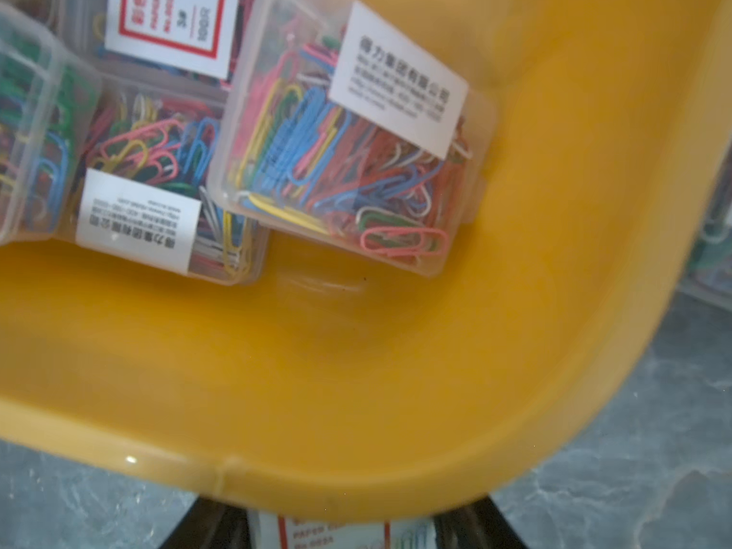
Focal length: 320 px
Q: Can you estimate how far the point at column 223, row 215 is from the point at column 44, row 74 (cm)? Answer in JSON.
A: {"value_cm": 4.7}
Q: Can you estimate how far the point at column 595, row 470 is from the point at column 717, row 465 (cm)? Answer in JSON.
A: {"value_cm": 4.4}
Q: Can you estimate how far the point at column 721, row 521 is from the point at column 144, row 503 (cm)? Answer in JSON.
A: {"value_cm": 23.2}
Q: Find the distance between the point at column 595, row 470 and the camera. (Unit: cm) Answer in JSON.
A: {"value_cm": 13.3}
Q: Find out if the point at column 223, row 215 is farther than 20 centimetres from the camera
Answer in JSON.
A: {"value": false}
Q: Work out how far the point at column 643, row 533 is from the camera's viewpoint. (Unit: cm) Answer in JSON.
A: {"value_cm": 13.6}
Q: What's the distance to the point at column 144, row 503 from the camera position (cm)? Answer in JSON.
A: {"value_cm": 13.2}
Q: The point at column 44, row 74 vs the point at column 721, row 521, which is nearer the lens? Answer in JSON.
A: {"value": "point at column 44, row 74"}
